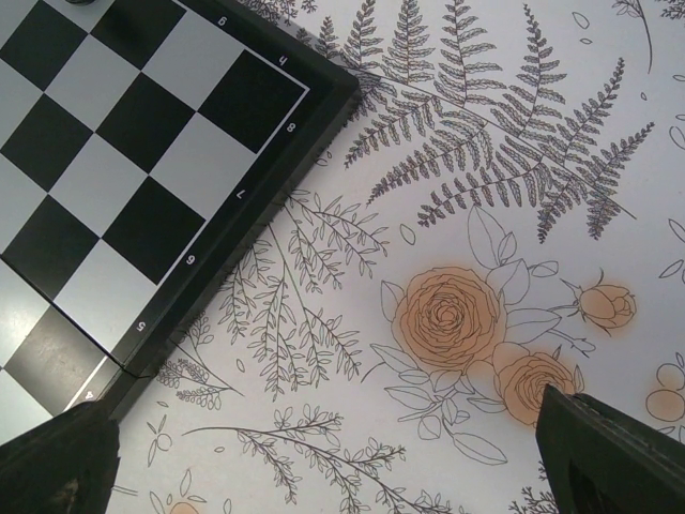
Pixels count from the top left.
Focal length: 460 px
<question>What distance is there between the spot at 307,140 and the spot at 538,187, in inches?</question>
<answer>approx. 3.6in</answer>
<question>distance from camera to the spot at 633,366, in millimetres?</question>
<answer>approx. 167mm</answer>
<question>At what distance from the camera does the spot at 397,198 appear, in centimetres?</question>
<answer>approx. 18.4cm</answer>
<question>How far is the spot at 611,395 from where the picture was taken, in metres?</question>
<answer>approx. 0.166m</answer>
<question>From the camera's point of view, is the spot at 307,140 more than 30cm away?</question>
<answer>nope</answer>
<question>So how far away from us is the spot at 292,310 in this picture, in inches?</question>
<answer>approx. 7.2in</answer>
